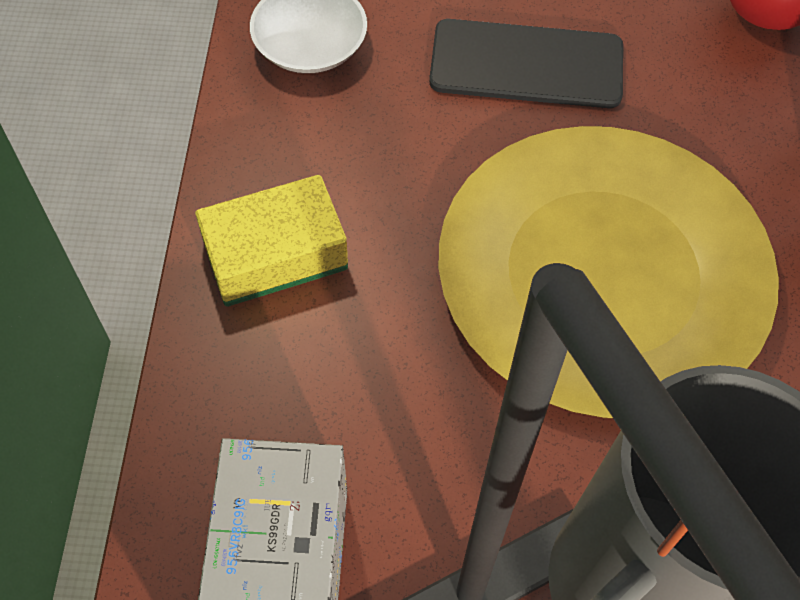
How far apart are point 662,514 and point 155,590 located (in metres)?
0.326

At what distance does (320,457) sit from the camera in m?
0.580

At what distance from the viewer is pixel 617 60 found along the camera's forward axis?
2.665 ft

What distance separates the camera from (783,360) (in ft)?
2.297

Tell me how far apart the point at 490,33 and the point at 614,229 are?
0.194 meters

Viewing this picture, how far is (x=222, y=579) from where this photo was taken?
0.547 meters

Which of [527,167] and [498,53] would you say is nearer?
[527,167]

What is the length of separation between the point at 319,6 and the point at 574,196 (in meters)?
0.256

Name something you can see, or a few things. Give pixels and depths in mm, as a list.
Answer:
- sponge (273,240): 694 mm
- bowl (308,32): 828 mm

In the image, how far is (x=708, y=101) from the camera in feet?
2.640

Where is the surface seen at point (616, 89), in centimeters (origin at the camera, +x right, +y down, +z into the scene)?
(16.3, -15.8, 79.9)

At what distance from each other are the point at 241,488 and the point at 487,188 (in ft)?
0.956

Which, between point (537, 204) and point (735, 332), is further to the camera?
point (537, 204)

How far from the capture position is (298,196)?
0.711m

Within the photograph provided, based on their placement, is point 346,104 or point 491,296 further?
point 346,104

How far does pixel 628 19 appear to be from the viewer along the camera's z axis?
84.4 cm

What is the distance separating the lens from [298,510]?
1.855 ft

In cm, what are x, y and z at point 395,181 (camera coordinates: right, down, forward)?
(-0.3, -8.6, 76.6)
